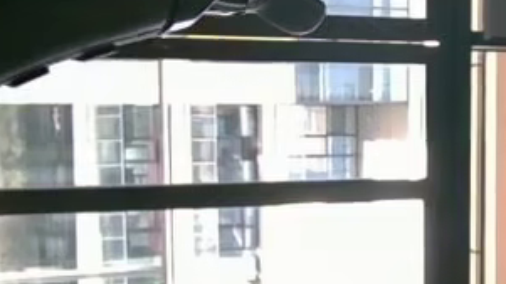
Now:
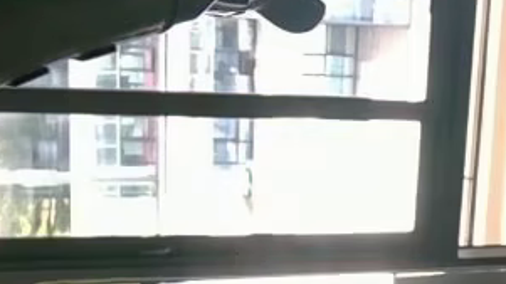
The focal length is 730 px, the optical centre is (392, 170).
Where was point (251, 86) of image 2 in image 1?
[255, 172]
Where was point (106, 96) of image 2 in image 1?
[111, 193]
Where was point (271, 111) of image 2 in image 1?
[276, 198]
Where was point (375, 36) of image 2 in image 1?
[375, 114]
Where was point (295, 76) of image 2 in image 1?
[298, 159]
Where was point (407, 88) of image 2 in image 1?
[409, 166]
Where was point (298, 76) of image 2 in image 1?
[301, 158]
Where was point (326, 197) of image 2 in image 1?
[334, 280]
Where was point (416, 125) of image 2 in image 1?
[419, 203]
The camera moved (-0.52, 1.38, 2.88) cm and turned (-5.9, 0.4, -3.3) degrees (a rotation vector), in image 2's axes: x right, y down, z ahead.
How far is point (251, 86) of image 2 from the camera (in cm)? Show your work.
Match in image 1: (255, 172)
Lens distortion: small
Corrected for the turn = (255, 172) rotated by (5.9, -0.4, 3.3) degrees = (251, 88)
Shift in y = 88 - 86 = 2 px, too small to triangulate
Depth by eye ≈ 292.3 cm
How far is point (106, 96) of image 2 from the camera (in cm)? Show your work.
Match in image 1: (111, 193)
Lens distortion: small
Corrected for the turn = (111, 193) rotated by (5.9, -0.4, 3.3) degrees = (106, 101)
Shift in y = 101 - 96 = 5 px, too small to triangulate
Depth by eye ≈ 281.3 cm
